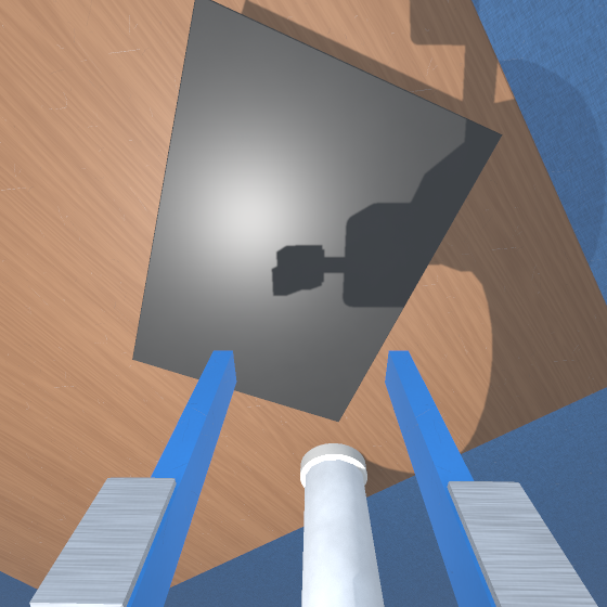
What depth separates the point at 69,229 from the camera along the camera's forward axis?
0.31 m

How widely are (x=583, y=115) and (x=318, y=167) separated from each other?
4.051 ft

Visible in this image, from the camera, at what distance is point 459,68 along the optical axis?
24.8 cm

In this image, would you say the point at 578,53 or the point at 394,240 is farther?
the point at 578,53

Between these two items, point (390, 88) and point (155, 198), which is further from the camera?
point (155, 198)

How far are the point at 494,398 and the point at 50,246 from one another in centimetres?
51.7

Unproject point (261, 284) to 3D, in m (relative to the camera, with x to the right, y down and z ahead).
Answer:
(-0.031, -0.014, 0.238)

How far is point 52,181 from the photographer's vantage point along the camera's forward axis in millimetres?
290

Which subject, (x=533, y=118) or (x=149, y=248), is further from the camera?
(x=533, y=118)

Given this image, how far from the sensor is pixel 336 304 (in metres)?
0.24

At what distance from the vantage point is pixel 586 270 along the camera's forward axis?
0.31 meters

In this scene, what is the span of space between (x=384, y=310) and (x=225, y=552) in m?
0.54

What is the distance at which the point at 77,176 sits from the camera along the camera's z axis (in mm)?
288

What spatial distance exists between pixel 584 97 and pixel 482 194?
1.08m

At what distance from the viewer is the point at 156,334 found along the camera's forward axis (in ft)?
0.85

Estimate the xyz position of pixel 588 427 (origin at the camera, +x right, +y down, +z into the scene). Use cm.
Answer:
(133.5, 58.2, 148.8)

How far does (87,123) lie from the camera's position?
26.9cm
